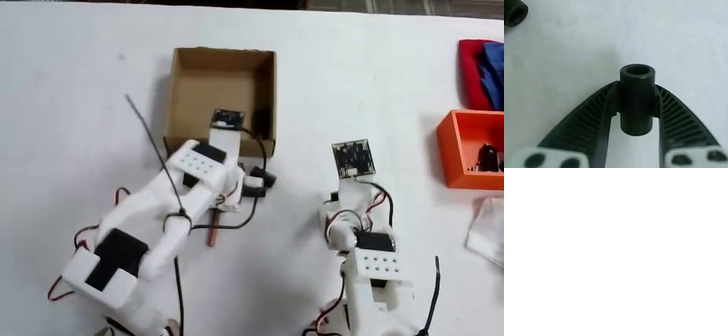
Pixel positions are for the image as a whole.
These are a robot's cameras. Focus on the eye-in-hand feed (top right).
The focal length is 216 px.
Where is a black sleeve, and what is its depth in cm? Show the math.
Location: (637, 83)
Edge pixels: (637, 135), (639, 64)
Span in the image = √((639 − 637)² + (135 − 64)²) = 71 px
Actual span ≈ 4.0 cm
Distance = focal length × actual span / span in the image = 216 × 4.0 / 71 = 12.2 cm
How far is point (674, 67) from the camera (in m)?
0.152
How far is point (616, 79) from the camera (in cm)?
14.8
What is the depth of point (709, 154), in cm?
7.6
